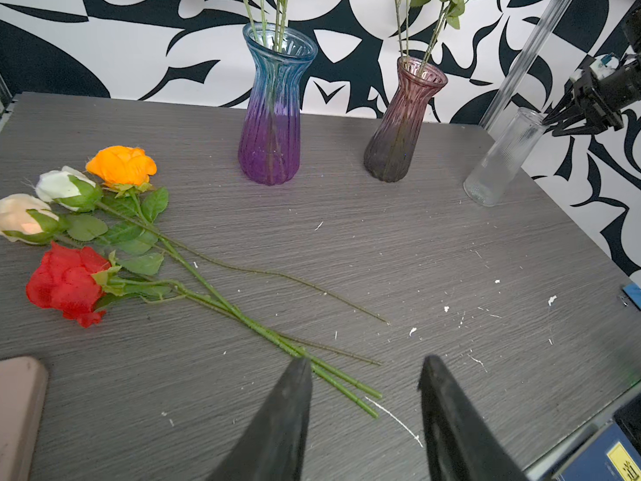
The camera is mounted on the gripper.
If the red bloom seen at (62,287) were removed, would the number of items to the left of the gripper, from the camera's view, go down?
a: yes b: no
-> a
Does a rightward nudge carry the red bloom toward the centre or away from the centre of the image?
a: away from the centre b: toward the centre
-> b
